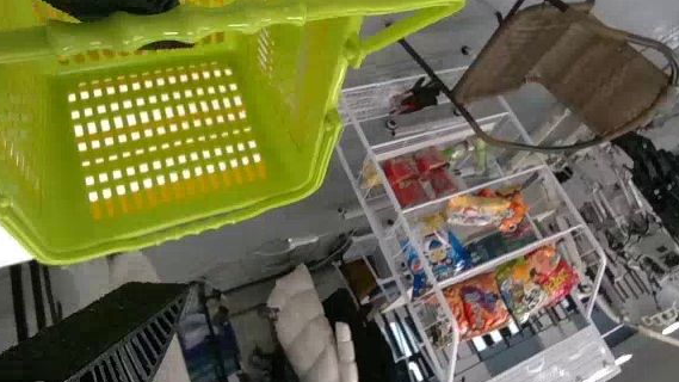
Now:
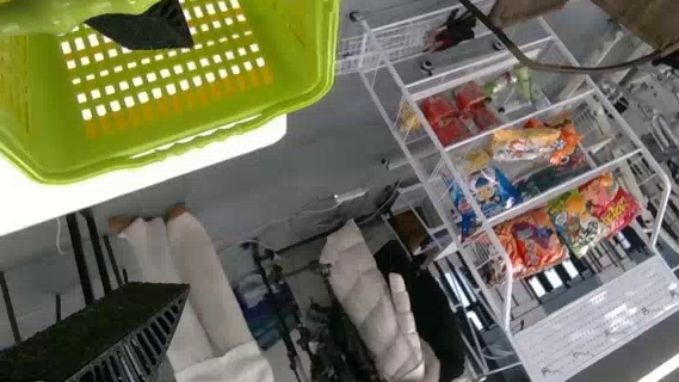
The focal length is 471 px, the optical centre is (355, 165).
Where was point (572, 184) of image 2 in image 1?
[518, 253]
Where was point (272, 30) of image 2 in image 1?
[270, 129]
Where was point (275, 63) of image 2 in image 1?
[269, 159]
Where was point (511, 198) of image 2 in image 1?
[461, 261]
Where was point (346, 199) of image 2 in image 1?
[299, 244]
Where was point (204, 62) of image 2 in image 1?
[206, 154]
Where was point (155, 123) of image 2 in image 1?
[157, 209]
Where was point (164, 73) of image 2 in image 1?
[168, 161]
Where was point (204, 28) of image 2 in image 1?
[208, 121]
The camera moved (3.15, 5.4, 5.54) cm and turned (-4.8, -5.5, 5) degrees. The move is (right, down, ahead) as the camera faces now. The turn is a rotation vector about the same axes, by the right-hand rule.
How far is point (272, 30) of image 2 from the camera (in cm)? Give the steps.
Same point in image 1: (270, 129)
Lens distortion: small
Corrected for the turn = (270, 129) rotated by (4.8, 5.5, -5) degrees = (311, 95)
Disparity in y = 95 - 30 = 65 px
Pixels from centre = 95 - 165 = -70 px
Depth = (focal length × move down - pixels from centre × move ahead) / disparity = (471 × 5.4 - (-70) × 5.54) / 65 = (2543.4 - (-387.8)) / 65 = 2931.2 / 65 = 45.1 cm
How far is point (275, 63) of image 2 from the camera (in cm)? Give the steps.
Same point in image 1: (269, 159)
Lens distortion: small
Corrected for the turn = (269, 159) rotated by (4.8, 5.5, -5) degrees = (313, 125)
Disparity in y = 125 - 63 = 62 px
Pixels from centre = 125 - 165 = -40 px
Depth = (focal length × move down - pixels from centre × move ahead) / disparity = (471 × 5.4 - (-40) × 5.54) / 62 = (2543.4 - (-221.6)) / 62 = 2765 / 62 = 44.6 cm
